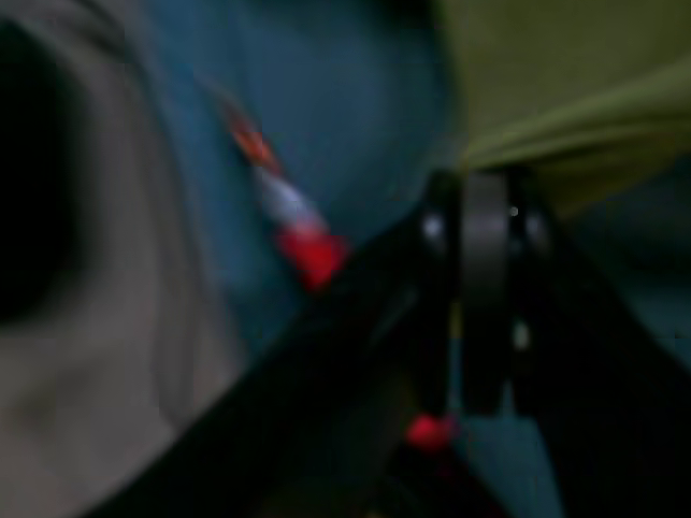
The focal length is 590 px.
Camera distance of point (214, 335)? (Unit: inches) Somewhere near 9.0 inches.
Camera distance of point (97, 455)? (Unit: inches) Somewhere near 10.1 inches.
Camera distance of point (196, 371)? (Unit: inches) Somewhere near 9.3 inches.
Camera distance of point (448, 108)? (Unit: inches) Somewhere near 7.3 inches.
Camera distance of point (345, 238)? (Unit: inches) Somewhere near 8.0 inches.
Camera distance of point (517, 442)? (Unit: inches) Somewhere near 7.4 inches.
